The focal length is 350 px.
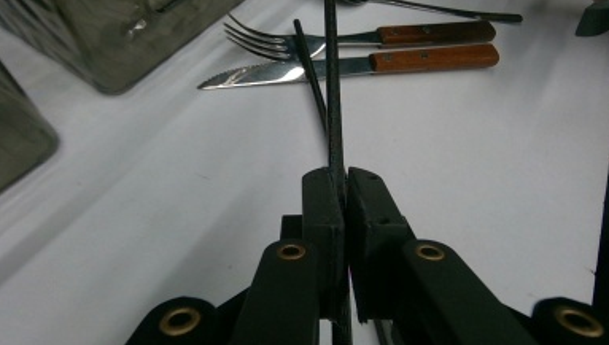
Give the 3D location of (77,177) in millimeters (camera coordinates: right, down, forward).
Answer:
(-105, 2, 160)

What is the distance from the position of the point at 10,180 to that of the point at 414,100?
21.6cm

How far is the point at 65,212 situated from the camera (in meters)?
0.15

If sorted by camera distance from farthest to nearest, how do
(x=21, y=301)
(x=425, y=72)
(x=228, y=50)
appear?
(x=425, y=72)
(x=228, y=50)
(x=21, y=301)

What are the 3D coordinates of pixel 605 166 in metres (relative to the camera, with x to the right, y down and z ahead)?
(0.201, -0.004, 0.227)

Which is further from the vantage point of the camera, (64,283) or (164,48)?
(164,48)

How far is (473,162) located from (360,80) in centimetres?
8.6

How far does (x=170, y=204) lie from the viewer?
16.2 cm

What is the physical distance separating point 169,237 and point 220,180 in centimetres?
3.6

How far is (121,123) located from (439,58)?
0.647 feet

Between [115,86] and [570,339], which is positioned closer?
[570,339]

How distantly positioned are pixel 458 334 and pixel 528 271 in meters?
0.17

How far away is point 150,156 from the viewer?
17.1cm

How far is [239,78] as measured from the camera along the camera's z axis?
0.20 meters

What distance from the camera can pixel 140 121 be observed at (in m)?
0.18

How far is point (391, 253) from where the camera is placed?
2.90 inches

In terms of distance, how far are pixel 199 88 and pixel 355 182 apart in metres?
0.13

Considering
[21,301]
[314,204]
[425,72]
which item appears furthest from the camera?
[425,72]

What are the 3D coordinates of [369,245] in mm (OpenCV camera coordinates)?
(14, 16, 74)

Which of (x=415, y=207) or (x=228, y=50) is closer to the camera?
(x=415, y=207)

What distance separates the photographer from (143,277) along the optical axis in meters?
0.14

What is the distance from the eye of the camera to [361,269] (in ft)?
0.26

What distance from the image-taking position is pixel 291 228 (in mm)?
84
